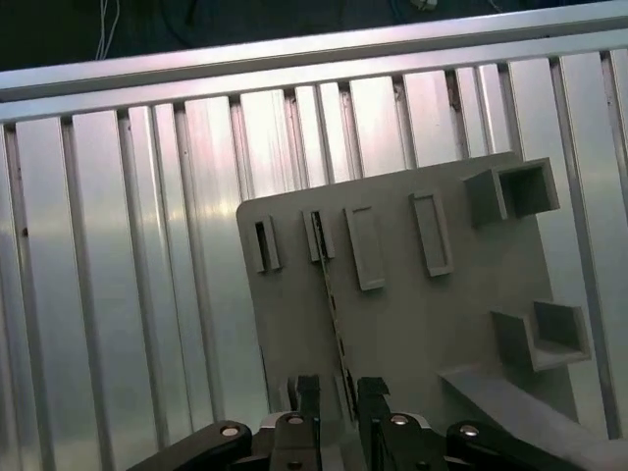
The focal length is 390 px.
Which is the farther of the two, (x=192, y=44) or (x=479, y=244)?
(x=192, y=44)

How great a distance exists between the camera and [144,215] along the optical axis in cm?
27.3

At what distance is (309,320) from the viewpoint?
26.5cm

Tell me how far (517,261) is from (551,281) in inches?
1.29

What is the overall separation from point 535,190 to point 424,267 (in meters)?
0.085

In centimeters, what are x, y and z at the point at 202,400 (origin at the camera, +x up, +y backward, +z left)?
(-11.1, -26.8, 7.6)

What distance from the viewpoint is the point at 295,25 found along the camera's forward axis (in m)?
1.106

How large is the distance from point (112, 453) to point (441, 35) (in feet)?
1.239

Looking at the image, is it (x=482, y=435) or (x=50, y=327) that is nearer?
(x=482, y=435)

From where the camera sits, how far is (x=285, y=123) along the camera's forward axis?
27.9 cm

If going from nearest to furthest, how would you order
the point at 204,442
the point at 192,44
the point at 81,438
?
the point at 204,442 → the point at 81,438 → the point at 192,44

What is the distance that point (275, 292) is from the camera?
266 mm

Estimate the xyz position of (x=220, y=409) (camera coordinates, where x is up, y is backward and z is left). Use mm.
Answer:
(-117, -269, 64)

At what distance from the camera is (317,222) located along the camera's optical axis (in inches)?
10.14

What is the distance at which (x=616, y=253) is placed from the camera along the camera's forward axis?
0.281m

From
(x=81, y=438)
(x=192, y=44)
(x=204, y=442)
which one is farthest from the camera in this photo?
(x=192, y=44)

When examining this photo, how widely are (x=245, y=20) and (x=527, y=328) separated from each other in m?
1.152

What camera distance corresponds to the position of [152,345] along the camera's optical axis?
0.269 meters

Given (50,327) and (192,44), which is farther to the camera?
(192,44)

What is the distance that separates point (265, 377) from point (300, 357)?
30 mm

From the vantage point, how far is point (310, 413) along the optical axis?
11.8 centimetres

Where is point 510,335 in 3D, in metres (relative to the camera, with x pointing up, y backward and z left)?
(-0.061, -0.249, -0.128)

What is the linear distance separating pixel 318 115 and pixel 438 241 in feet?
0.403
